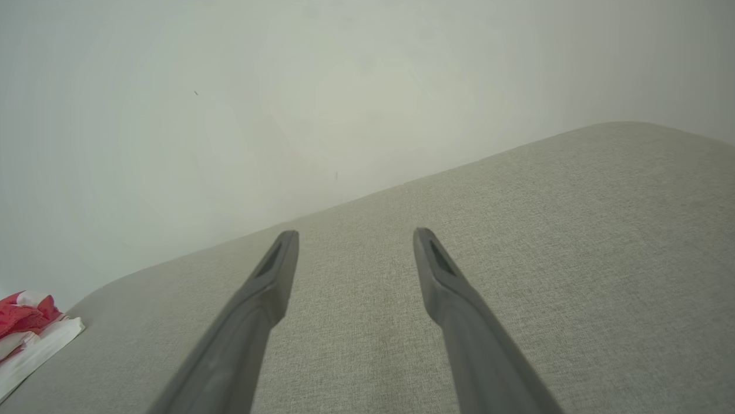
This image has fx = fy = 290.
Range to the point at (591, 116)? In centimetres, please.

Looks like 56.0 centimetres.

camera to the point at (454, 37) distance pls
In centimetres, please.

Roughly 52.0 centimetres.

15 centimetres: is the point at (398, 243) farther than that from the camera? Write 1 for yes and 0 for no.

1

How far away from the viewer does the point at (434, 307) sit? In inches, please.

About 3.3 inches from the camera.

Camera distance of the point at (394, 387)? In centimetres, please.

The depth is 18.0 centimetres.

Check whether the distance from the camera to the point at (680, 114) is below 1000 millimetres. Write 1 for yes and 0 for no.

1

